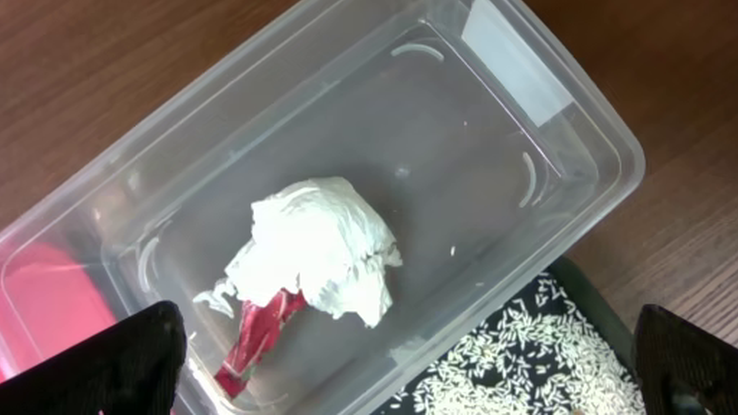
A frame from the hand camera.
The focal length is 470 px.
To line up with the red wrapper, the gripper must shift left.
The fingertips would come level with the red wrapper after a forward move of 156 mm.
